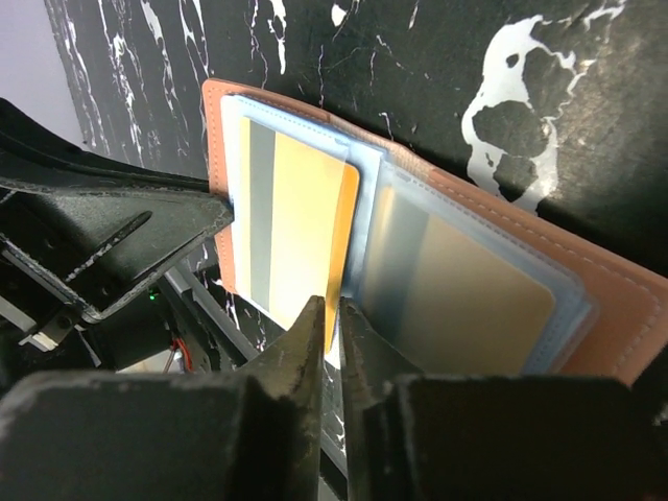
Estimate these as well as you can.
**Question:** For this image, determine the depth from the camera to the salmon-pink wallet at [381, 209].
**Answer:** 12.0 centimeters

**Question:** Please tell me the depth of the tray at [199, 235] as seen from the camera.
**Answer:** no tray in this image

